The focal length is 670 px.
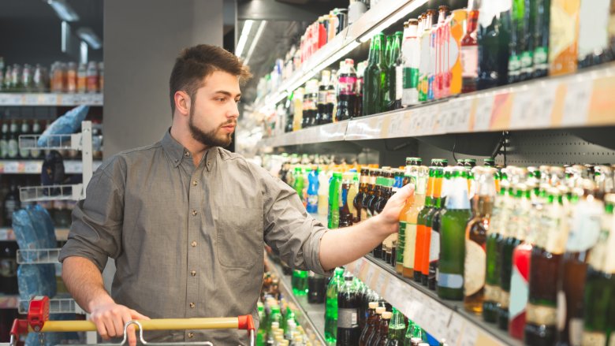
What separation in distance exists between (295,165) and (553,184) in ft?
11.1

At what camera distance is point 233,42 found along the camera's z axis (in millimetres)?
5496

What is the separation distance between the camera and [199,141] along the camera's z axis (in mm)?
2555

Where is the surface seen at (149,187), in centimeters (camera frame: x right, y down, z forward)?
(-59, 6, 249)

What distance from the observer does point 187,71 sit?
2.58 meters

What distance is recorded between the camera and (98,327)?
1.91m

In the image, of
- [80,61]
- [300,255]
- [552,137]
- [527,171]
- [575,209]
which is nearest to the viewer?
[575,209]

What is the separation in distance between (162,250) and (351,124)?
2.89ft

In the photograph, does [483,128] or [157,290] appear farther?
[157,290]

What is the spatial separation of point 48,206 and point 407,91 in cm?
456

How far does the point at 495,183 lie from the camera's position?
175 centimetres

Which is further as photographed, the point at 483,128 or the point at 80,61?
the point at 80,61

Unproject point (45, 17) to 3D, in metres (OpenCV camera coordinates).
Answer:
(-2.81, -1.66, 7.16)

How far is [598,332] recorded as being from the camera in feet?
3.79

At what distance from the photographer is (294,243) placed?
252cm

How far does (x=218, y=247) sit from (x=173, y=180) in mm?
306

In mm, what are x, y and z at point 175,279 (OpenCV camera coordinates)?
(-477, 385, 2418)

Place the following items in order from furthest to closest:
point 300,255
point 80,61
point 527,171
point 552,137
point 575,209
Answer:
1. point 80,61
2. point 300,255
3. point 552,137
4. point 527,171
5. point 575,209

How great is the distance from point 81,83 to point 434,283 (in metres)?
4.59

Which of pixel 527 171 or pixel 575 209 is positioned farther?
pixel 527 171

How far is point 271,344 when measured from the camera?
4004 mm

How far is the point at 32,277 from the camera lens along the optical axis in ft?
15.4

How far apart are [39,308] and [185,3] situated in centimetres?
298
